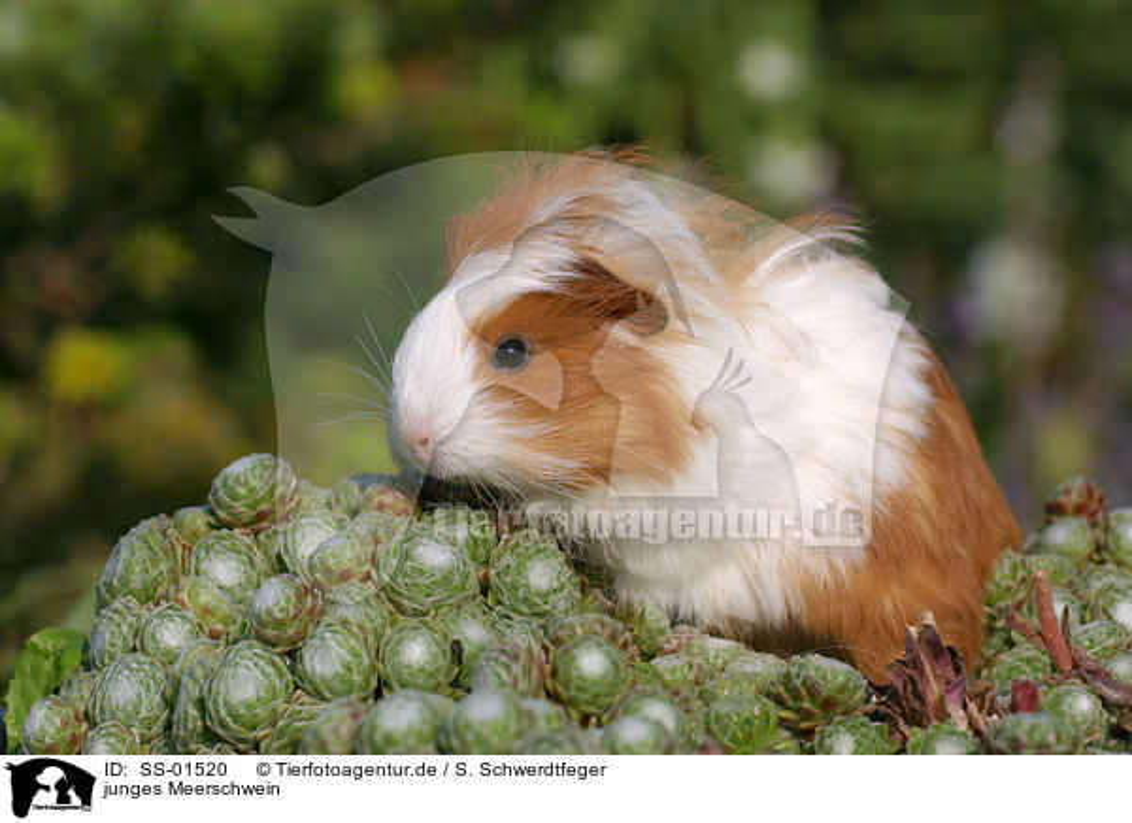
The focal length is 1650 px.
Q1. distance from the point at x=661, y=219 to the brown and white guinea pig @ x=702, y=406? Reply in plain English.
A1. 4.2 centimetres or so.

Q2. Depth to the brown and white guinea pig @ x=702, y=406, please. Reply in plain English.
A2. Roughly 36.3 centimetres from the viewpoint.

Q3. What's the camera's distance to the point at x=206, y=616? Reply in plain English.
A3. Estimated at 34.1 centimetres.

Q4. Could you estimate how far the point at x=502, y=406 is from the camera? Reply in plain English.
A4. Roughly 35.9 centimetres.

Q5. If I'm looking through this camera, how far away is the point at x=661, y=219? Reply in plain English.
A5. I'd estimate 36.5 centimetres.

